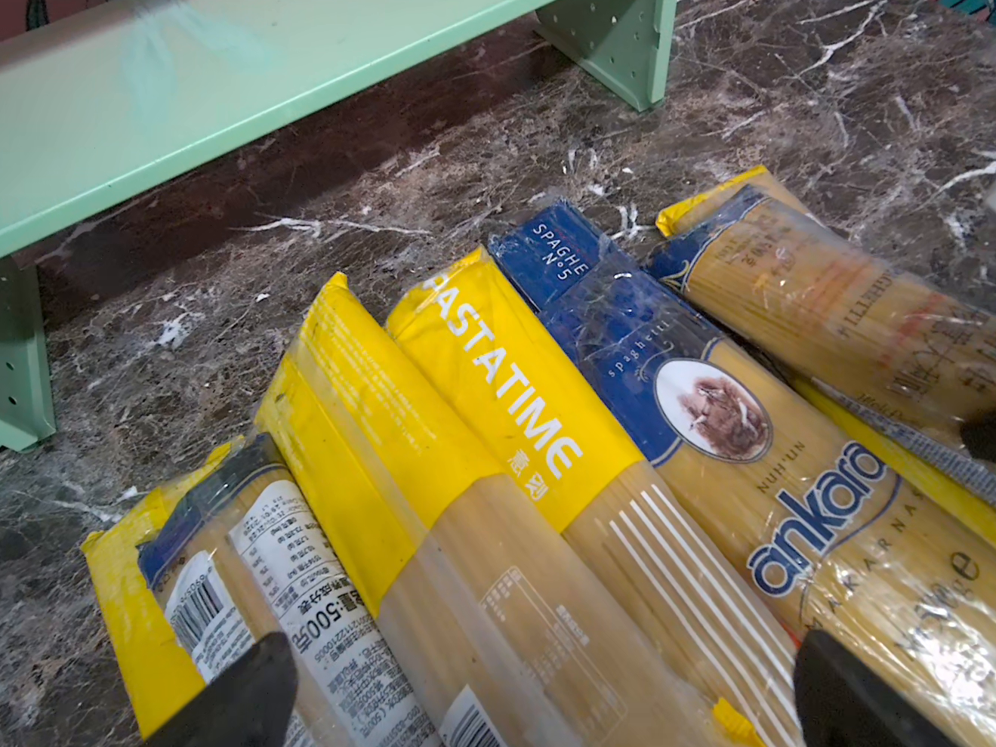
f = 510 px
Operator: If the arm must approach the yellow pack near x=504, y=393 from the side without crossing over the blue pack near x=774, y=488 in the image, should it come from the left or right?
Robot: left
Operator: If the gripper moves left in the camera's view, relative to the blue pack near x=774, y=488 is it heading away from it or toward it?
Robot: away from it
